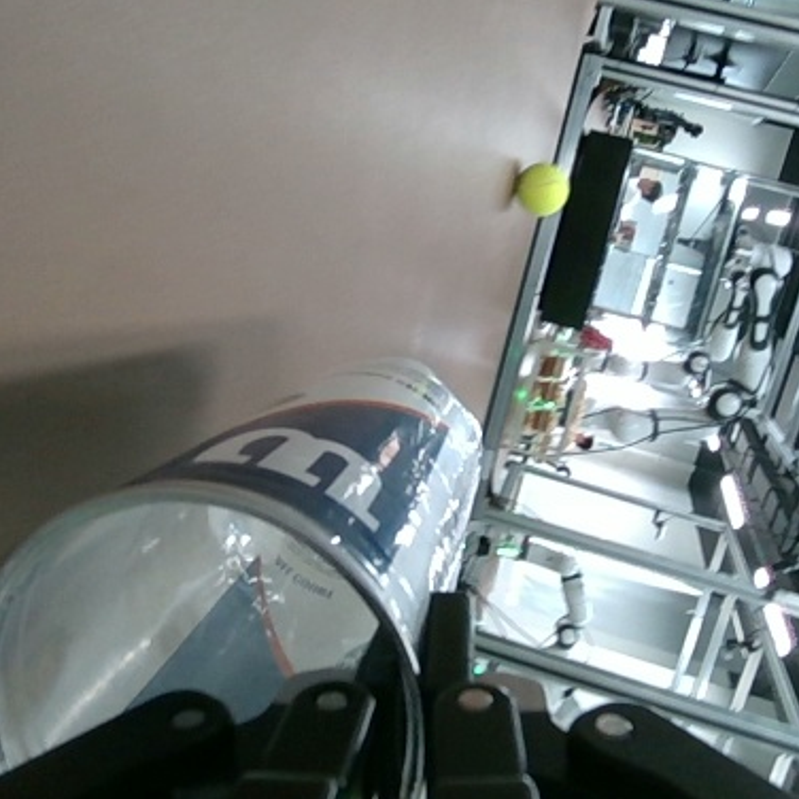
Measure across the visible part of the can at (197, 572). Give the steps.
Real size: about 7.2 cm
Opposite edges: (17, 551), (427, 599)
Size in pixels = sqrt((427 - 17)^2 + (599 - 551)^2) = 413 px
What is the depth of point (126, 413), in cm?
26.3
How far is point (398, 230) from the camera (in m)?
0.538
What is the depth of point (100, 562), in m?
0.167
